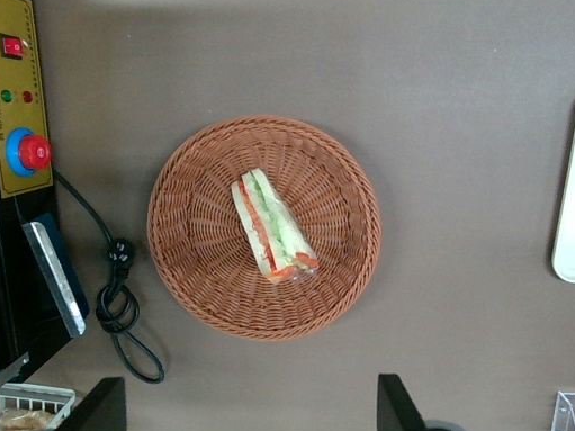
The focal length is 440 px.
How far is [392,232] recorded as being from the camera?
590 millimetres

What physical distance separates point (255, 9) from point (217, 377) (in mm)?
520

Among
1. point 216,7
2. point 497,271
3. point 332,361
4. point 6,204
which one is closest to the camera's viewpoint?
point 6,204

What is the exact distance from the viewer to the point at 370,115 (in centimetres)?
55.6

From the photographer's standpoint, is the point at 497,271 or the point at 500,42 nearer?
the point at 500,42

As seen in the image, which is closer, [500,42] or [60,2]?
[500,42]

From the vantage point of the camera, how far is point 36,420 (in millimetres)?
659

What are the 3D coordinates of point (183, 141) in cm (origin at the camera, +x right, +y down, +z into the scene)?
(-13.7, -9.9, 58.8)

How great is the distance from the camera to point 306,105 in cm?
56.1

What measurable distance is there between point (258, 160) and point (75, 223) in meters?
0.276

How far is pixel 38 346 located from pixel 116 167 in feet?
0.810

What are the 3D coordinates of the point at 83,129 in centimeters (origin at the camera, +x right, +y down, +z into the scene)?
(-27.0, -11.4, 59.6)

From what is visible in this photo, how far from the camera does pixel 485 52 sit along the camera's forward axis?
52.5 centimetres

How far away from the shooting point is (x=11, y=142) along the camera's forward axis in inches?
20.19

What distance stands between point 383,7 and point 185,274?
1.396 feet

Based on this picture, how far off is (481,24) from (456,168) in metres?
0.180

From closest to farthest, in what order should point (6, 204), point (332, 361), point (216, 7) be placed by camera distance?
point (6, 204), point (216, 7), point (332, 361)

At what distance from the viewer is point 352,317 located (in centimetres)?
62.4

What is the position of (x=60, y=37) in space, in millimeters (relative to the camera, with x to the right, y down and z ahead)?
(-290, -228, 571)

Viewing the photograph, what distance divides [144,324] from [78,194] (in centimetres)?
20.9

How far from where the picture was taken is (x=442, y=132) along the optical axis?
553mm

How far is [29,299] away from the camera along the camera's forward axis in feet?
1.802

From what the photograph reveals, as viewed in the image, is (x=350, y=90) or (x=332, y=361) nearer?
(x=350, y=90)
